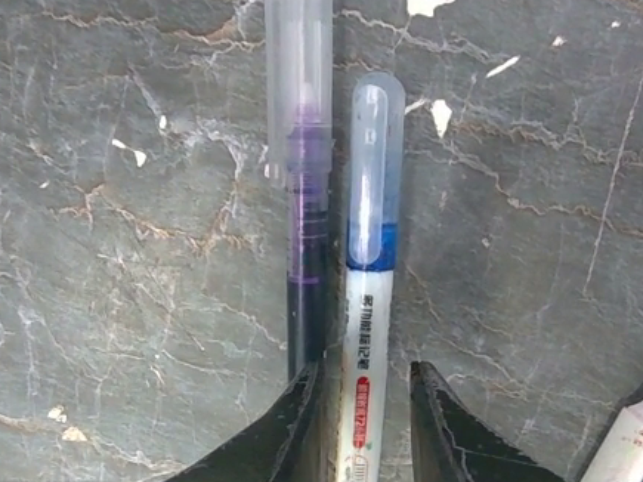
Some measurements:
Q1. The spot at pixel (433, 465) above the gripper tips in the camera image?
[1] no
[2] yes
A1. [1] no

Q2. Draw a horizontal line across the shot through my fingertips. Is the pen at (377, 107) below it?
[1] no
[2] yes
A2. [1] no

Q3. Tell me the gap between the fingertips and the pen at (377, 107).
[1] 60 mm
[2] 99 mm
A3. [1] 60 mm

